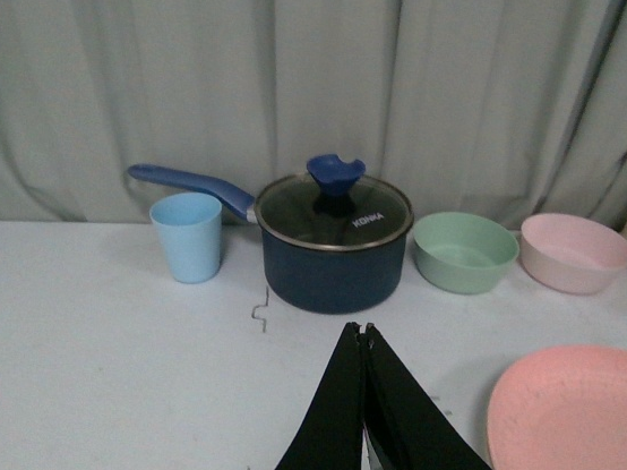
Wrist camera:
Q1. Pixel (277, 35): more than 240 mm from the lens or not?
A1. Yes.

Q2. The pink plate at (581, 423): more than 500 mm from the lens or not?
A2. No.

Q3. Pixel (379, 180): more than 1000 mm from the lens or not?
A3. No.

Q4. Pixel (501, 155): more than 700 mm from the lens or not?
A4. No.

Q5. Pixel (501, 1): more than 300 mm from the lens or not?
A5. Yes.

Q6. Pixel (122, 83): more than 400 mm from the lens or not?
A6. Yes.

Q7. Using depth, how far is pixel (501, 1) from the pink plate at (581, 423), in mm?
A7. Roughly 386 mm.

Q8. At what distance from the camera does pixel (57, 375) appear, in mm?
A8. Roughly 407 mm.

